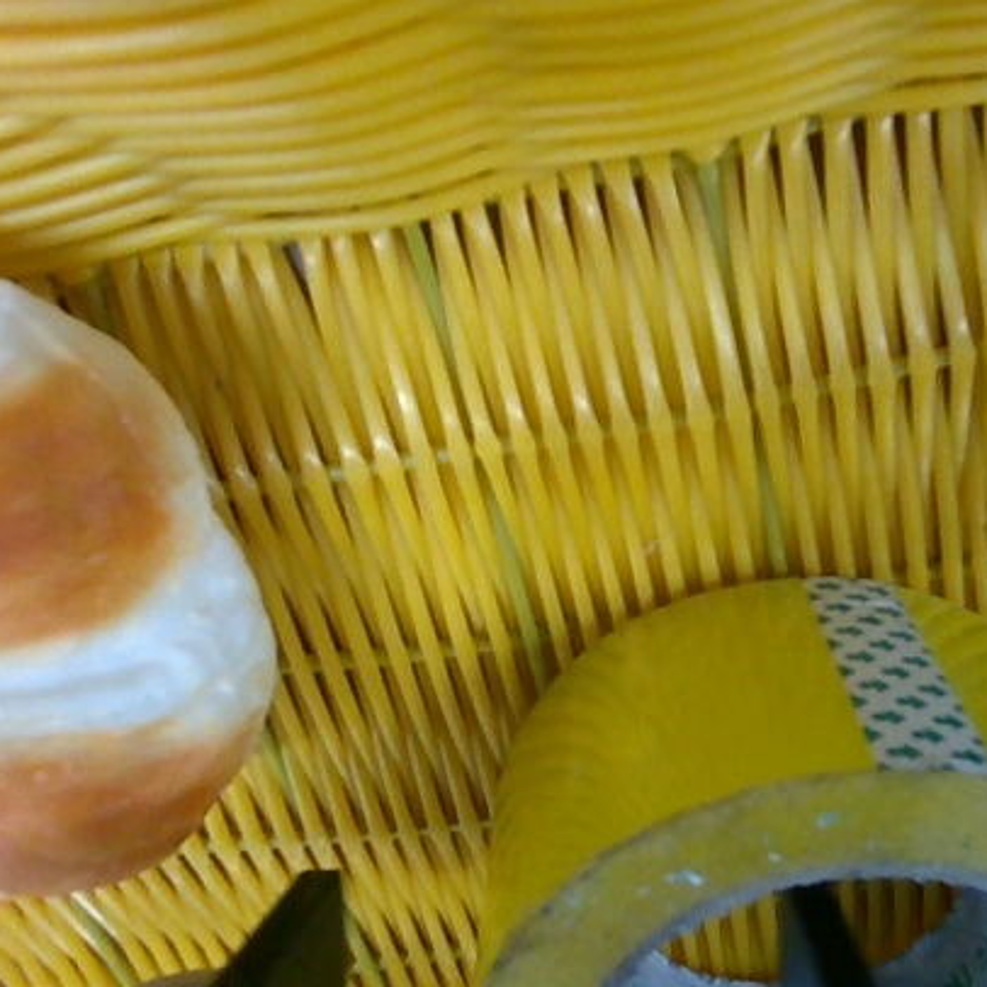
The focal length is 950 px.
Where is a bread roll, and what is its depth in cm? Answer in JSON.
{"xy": [8, 652], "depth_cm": 10.1}
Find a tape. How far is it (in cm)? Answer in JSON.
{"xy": [808, 725], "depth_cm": 12.0}
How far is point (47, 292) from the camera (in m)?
0.126
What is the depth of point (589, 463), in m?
0.141
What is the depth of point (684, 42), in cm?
10.0
